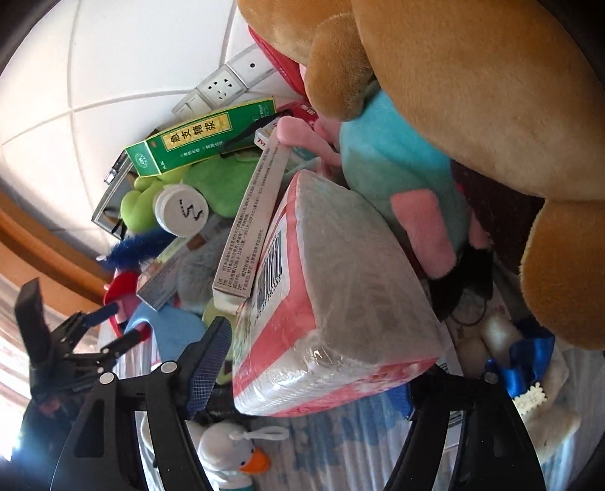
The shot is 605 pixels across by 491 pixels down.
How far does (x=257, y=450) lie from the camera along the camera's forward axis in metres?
0.143

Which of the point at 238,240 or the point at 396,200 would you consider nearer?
the point at 396,200

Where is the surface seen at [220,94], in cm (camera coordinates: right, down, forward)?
(-17.1, -35.9, 40.1)

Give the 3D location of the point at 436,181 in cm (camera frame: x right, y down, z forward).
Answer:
(5.3, -2.9, 7.4)

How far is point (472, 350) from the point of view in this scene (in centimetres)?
8.1

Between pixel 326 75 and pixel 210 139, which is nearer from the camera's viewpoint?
pixel 326 75

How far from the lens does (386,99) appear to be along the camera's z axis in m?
0.072

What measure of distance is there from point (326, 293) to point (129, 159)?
1.730 ft

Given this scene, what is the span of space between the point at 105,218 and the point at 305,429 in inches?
23.96

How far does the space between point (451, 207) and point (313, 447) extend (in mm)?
174

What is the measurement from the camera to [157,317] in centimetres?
20.6

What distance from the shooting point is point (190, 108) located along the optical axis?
406mm

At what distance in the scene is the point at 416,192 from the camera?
3.10 inches

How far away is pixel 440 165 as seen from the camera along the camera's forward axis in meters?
0.070

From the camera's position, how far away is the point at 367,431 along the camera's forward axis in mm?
117

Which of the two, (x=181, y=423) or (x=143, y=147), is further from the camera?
(x=143, y=147)

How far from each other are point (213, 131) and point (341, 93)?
0.607 ft
